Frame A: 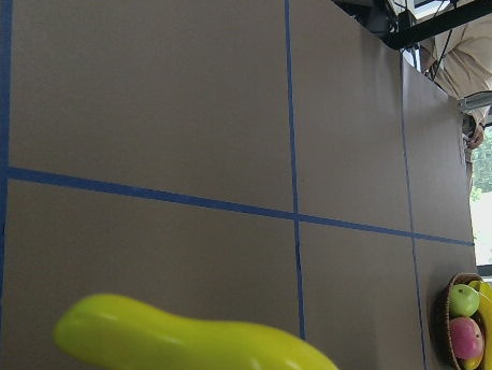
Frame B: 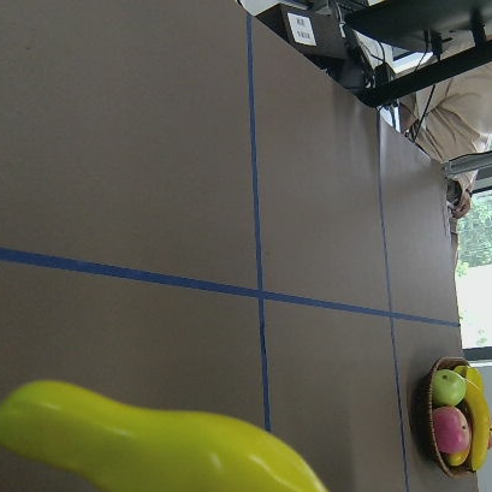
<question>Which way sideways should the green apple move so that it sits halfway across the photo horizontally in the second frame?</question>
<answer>left</answer>
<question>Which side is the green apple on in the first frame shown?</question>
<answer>right</answer>
